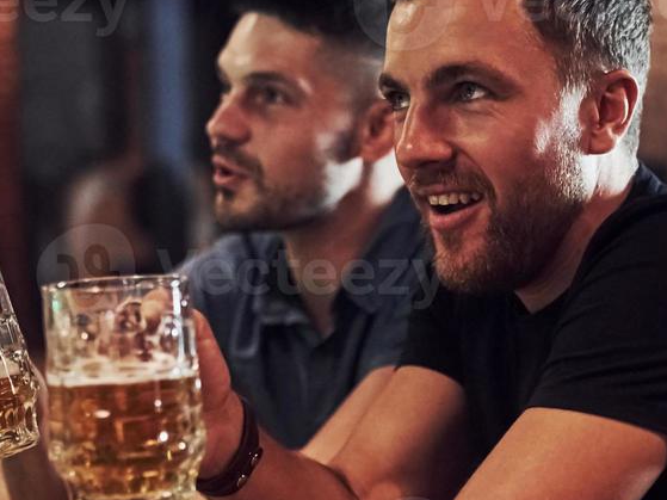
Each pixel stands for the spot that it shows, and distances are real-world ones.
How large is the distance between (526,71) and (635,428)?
50 centimetres

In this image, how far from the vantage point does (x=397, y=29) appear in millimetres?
1816

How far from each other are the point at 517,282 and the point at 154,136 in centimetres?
390

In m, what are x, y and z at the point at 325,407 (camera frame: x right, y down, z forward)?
(-0.01, 0.27, 2.55)

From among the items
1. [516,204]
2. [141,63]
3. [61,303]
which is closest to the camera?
[61,303]

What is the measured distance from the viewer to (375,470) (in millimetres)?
1849

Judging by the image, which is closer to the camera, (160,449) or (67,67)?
(160,449)

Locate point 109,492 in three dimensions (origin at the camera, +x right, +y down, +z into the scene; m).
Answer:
(-0.18, 0.19, 1.20)

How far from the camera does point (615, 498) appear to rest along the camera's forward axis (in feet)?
4.57

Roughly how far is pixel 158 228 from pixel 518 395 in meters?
3.83

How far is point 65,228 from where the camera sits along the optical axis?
5.70 metres

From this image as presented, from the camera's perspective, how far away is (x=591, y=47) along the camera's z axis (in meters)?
1.76

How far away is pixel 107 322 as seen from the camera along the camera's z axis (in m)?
1.19

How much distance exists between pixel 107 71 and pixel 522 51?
13.4 ft

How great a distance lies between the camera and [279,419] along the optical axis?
2628 mm

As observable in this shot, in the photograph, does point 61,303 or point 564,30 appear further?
point 564,30

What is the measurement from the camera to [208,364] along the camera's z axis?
1496mm

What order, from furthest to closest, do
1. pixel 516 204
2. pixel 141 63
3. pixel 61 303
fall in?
1. pixel 141 63
2. pixel 516 204
3. pixel 61 303

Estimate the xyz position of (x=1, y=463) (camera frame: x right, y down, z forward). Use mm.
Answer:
(-440, 286, 2046)

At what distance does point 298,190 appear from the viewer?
2599 mm

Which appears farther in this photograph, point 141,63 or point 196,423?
point 141,63

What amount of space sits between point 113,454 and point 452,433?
78cm

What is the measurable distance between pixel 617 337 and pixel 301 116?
1.26 meters
